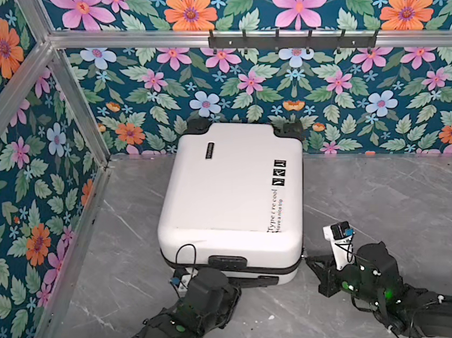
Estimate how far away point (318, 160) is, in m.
1.217
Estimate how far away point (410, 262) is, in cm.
99.6
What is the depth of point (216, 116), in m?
1.144
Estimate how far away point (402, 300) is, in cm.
69.2
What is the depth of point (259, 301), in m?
0.931
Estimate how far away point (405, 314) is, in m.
0.651
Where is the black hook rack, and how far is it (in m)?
(243, 42), 0.936 m
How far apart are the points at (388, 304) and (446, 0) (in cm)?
68.8
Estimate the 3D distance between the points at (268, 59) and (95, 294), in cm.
71.9
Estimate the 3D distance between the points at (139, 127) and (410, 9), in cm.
79.7
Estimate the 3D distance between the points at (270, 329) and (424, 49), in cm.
78.0
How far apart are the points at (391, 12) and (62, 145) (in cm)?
90.2
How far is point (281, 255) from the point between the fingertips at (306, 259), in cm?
8.4
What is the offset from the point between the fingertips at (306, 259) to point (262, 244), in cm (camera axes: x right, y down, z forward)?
-9.5, -4.4, -7.9
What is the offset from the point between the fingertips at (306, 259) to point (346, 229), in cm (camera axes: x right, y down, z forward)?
7.0, -7.5, -10.3
